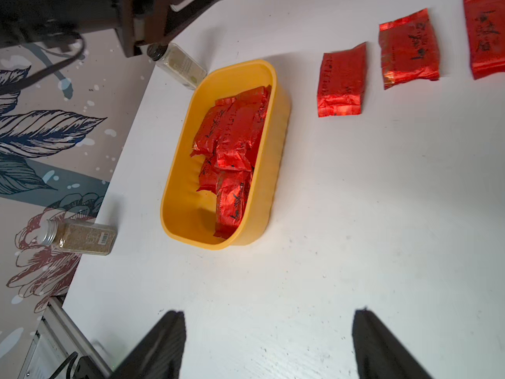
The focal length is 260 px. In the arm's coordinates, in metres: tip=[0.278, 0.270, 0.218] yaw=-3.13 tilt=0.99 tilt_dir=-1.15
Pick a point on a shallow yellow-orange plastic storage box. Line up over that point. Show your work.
Shallow yellow-orange plastic storage box: pixel (188, 207)
Going straight down, the gripper lands at: (376, 308)
Error right in the image ~ -0.237 m
Error up in the image ~ 0.119 m
Image right, in the arm's axes = (cos(yaw), sin(yaw)) = (cos(-3.13), sin(-3.13)) = (-1.000, -0.012)
Image up, in the arm's axes = (-sin(yaw), cos(yaw)) = (0.012, -1.000)
Move = error right * image right + error up * image up = -0.237 * (-1.000, -0.012) + 0.119 * (0.012, -1.000) = (0.238, -0.116) m
Goal = tip + move = (0.278, 0.270) + (0.238, -0.116) = (0.516, 0.154) m
Distance to move = sqrt(0.238**2 + (-0.116)**2) = 0.265 m
Lined up to begin with (within 0.02 m)? 0.265 >= 0.02, so no
